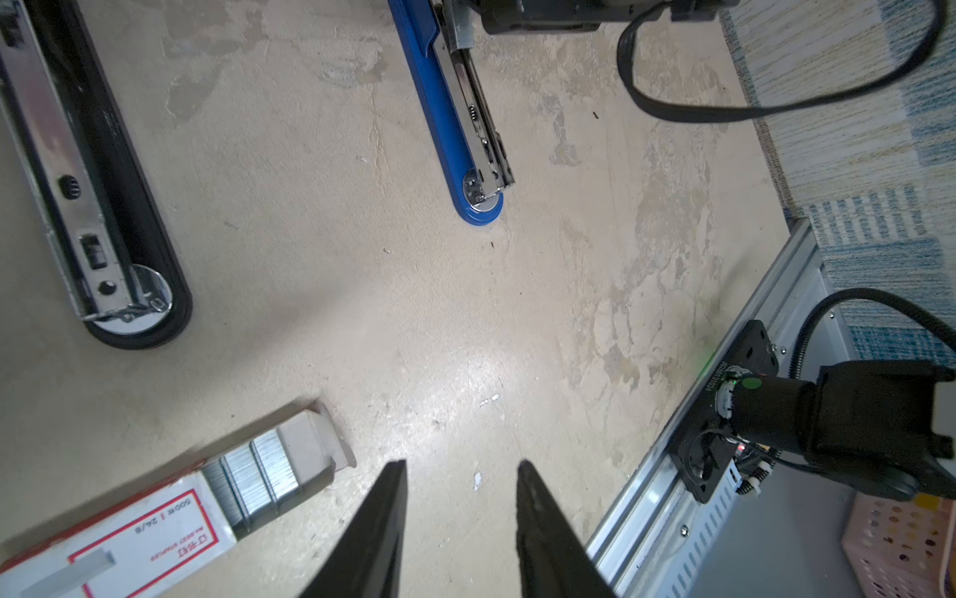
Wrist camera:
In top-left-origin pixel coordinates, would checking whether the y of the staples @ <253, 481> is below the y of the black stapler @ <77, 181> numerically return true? no
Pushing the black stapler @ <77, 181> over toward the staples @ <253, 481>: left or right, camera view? right
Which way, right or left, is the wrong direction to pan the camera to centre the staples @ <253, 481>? right
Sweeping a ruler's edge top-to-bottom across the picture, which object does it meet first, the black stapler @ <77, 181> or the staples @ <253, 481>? the black stapler
